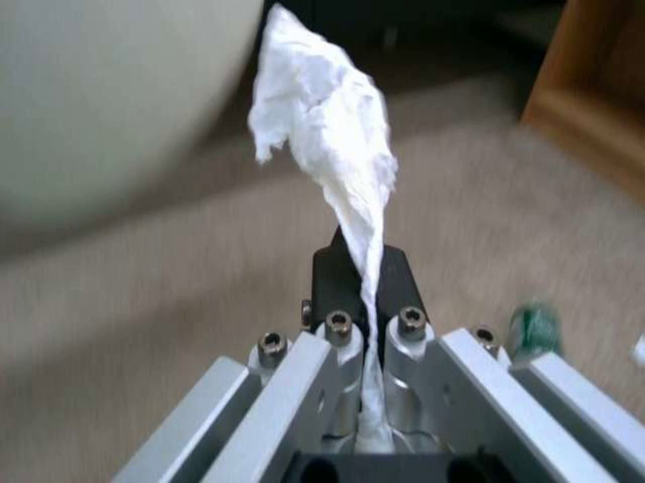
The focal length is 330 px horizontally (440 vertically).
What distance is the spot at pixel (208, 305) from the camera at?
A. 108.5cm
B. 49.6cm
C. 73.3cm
B
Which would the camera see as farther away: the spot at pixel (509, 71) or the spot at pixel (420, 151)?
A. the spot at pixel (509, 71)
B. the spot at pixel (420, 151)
A
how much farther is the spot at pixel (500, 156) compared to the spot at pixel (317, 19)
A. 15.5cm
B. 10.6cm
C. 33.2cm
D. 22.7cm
D
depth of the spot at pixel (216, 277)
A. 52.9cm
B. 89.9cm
A
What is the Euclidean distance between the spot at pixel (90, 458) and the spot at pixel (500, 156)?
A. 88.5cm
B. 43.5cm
A
